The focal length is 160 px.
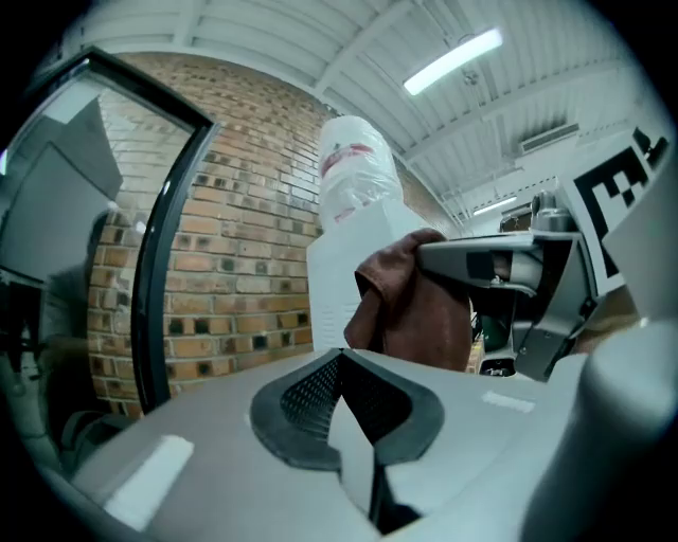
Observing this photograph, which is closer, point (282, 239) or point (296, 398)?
point (296, 398)

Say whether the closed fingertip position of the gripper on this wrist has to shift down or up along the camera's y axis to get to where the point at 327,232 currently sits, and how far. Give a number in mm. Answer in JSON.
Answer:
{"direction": "up", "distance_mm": 146}

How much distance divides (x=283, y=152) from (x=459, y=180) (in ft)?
11.929

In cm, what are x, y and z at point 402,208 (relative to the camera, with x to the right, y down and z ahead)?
(12.5, -12.3, 28.9)

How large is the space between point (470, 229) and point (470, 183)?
4.592 feet

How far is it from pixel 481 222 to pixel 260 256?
4983mm

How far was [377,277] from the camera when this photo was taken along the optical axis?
0.127m

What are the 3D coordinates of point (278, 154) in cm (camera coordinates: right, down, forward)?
(-28.9, -56.4, 64.4)

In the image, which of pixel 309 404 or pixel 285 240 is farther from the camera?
pixel 285 240

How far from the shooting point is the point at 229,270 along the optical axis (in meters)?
0.438

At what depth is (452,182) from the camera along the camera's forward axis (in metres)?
2.681

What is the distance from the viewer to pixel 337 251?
348 millimetres

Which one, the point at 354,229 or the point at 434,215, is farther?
the point at 434,215

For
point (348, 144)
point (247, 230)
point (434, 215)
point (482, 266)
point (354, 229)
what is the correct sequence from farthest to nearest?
point (434, 215)
point (247, 230)
point (348, 144)
point (354, 229)
point (482, 266)

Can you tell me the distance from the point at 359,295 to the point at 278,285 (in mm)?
342

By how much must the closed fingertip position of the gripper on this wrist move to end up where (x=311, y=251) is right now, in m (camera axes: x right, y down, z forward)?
(-0.080, -0.106, 0.322)

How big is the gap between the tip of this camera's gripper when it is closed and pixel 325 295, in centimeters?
26.5

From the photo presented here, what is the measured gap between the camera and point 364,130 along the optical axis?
422 millimetres

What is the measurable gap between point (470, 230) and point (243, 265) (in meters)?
4.986

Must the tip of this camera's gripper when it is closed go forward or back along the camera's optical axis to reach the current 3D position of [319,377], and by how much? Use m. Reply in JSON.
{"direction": "back", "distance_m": 0.032}

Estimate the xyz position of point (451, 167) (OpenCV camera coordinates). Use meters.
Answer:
(2.109, -1.915, 2.294)

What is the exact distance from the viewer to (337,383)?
0.095 meters

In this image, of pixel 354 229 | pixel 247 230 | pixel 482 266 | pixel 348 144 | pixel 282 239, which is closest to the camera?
pixel 482 266

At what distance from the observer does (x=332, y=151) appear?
0.438 meters

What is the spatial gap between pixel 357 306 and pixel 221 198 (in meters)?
0.567

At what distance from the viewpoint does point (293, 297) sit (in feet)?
1.822

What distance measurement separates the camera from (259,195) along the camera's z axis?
0.550 metres
